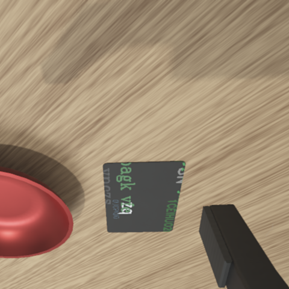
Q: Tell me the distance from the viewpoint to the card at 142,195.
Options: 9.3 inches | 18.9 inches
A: 9.3 inches
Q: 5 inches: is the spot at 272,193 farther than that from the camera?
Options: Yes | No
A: Yes
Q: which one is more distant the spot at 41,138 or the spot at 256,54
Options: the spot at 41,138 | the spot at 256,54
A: the spot at 41,138
